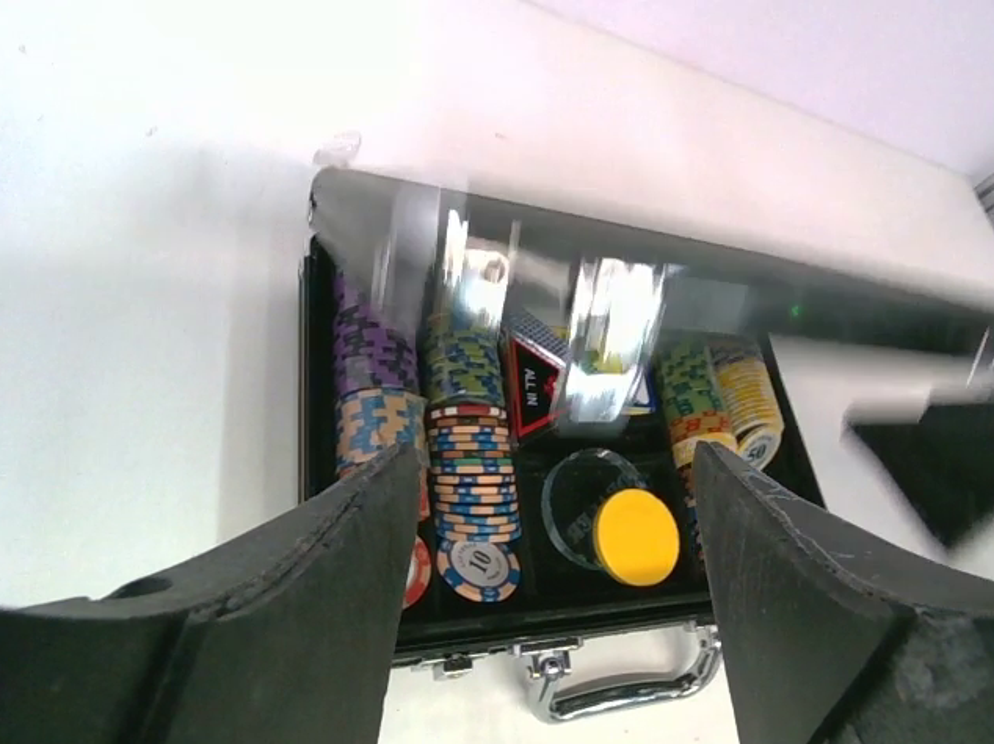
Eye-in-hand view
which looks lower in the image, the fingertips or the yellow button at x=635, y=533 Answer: In the image, the yellow button at x=635, y=533 appears lower than the fingertips.
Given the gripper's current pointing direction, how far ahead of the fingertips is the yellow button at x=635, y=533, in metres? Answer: 0.078m along the approach axis.
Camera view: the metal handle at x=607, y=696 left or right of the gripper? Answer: Should be right.
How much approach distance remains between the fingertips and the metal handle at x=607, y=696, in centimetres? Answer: 0.6cm or so.
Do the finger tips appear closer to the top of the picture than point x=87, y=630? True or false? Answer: True.
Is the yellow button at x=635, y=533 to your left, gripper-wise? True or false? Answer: false
